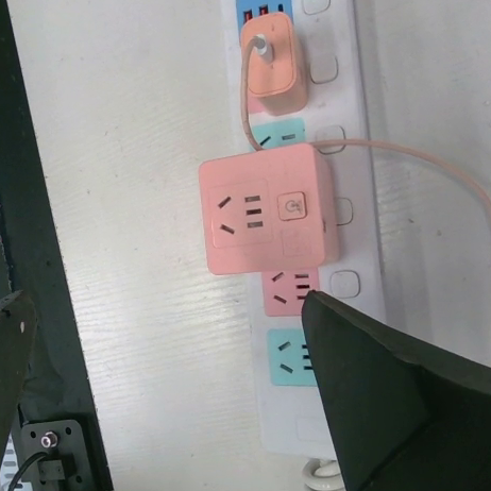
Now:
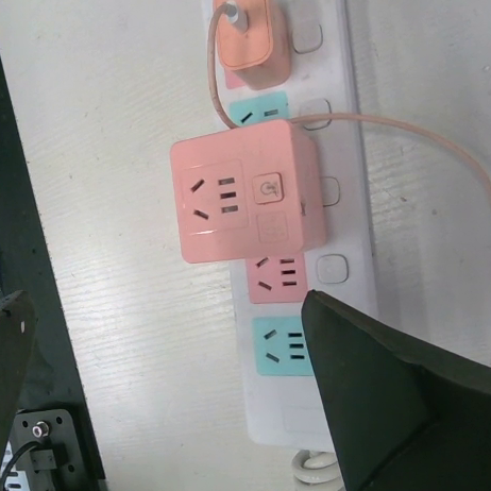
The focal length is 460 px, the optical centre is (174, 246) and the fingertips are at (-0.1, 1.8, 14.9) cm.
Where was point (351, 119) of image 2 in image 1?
[364, 145]
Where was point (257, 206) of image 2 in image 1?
[282, 222]
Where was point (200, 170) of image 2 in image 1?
[227, 188]
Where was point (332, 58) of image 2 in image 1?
[346, 89]
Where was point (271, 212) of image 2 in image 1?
[295, 228]
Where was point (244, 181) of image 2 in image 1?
[269, 199]
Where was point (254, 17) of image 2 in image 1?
[279, 50]
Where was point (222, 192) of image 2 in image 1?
[248, 209]
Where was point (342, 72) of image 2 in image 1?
[356, 102]
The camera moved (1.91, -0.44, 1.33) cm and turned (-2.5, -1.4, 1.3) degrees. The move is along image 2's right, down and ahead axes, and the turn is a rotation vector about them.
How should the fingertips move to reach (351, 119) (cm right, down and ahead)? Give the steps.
Match in image 1: (364, 145)
Lens distortion: small
Corrected for the turn = (364, 145) rotated by (2.5, 1.4, -1.3) degrees = (377, 118)
Disparity in x = 377 - 351 = 26 px
Pixels from centre = 377 - 174 = 203 px
Depth = (focal length * move right - pixels from centre * move ahead) / disparity = (460 * 1.91 - 203 * 1.33) / 26 = (878.6 - 269.99) / 26 = 608.61 / 26 = 23.4 cm
Right of the camera = (x - centre x) * depth / focal length = (351 - 174) * 23.4 / 460 = 9.0 cm
Down from the camera = (y - centre y) * depth / focal length = (119 - 246) * 23.4 / 460 = -6.5 cm
From the fingertips = (right, down, depth) - fingertips = (9.0, -6.5, 23.4) - (-0.1, 1.8, 14.9) = (9.1, -8.3, 8.5) cm
Between the fingers? no
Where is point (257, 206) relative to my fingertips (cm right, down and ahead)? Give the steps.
Match in image 1: (282, 222)
Lens distortion: small
Corrected for the turn = (282, 222) rotated by (2.5, 1.4, -1.3) degrees = (294, 199)
Disparity in x = 294 - 257 = 37 px
Pixels from centre = 294 - 174 = 120 px
Depth = (focal length * move right - pixels from centre * move ahead) / disparity = (460 * 1.91 - 120 * 1.33) / 37 = (878.6 - 159.6) / 37 = 719 / 37 = 19.4 cm
Right of the camera = (x - centre x) * depth / focal length = (257 - 174) * 19.4 / 460 = 3.5 cm
Down from the camera = (y - centre y) * depth / focal length = (206 - 246) * 19.4 / 460 = -1.7 cm
From the fingertips = (right, down, depth) - fingertips = (3.5, -1.7, 19.4) - (-0.1, 1.8, 14.9) = (3.6, -3.5, 4.5) cm
Between the fingers? no
